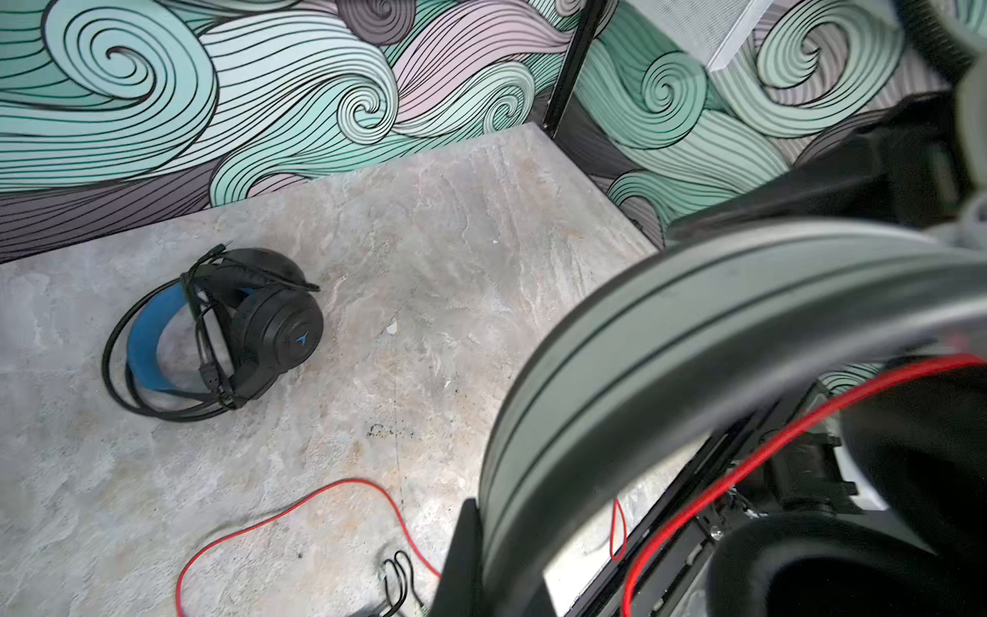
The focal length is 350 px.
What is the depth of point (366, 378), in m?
0.471
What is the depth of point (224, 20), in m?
0.422
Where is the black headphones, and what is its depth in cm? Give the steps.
Pixel: (251, 286)
Opposite edges: (172, 280), (254, 398)
Apparent span = sqrt((254 - 172)^2 + (398 - 280)^2) = 144 px
True span: about 17.9 cm
Distance = focal length * true span / apparent span = 350 * 17.9 / 144 = 43.5 cm
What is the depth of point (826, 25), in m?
0.487
